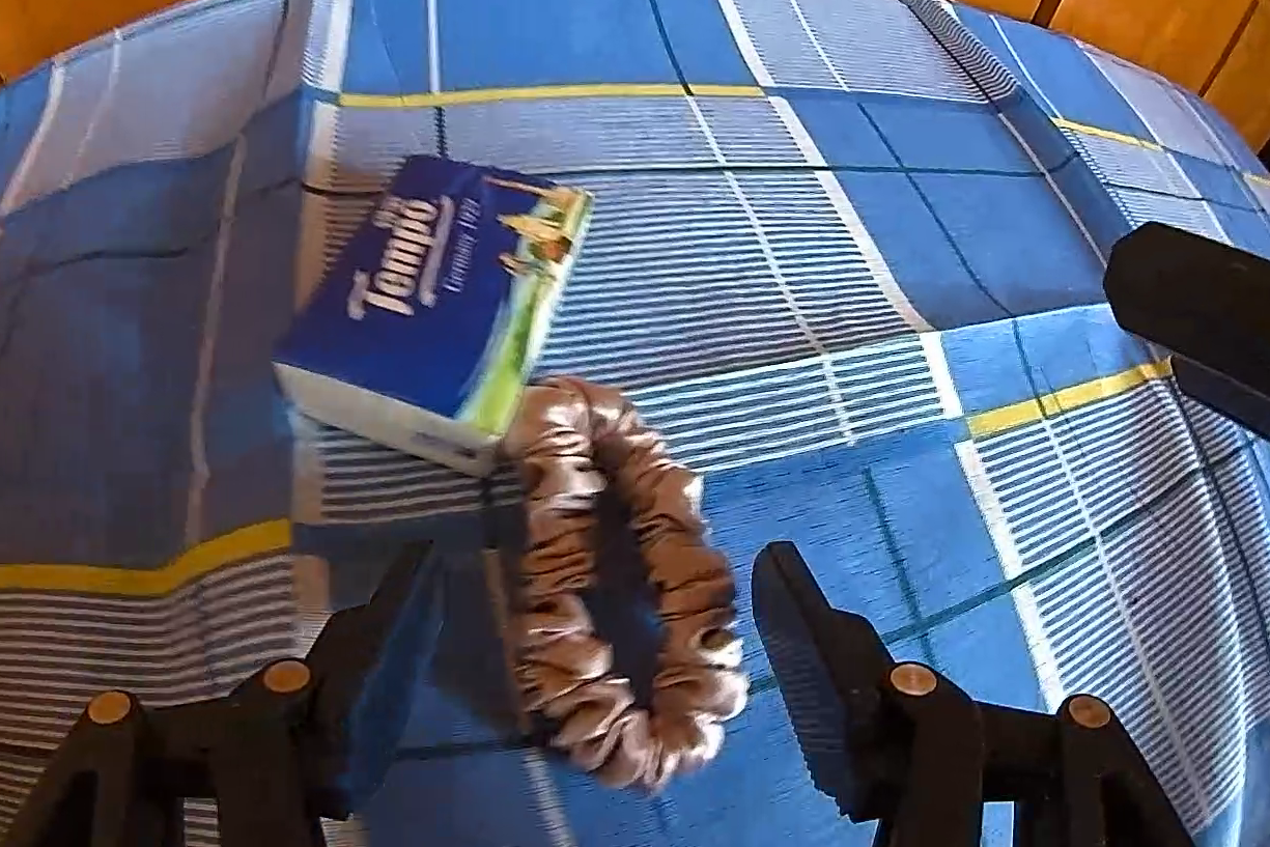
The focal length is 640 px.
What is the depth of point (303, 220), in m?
0.162
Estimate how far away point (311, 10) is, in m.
0.209
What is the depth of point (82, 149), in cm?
18.7
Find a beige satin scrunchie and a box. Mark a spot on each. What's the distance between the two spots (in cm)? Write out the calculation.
Beige satin scrunchie: at (576, 438), depth ≈ 12.3 cm
Box: at (415, 344), depth ≈ 12.3 cm
Difference across the image ≈ 3.7 cm
Depth difference = 12.3 - 12.3 = 0.0 cm
Distance = √(difference across the image² + depth difference²) = √(3.7² + 0.0²) = 3.7 cm
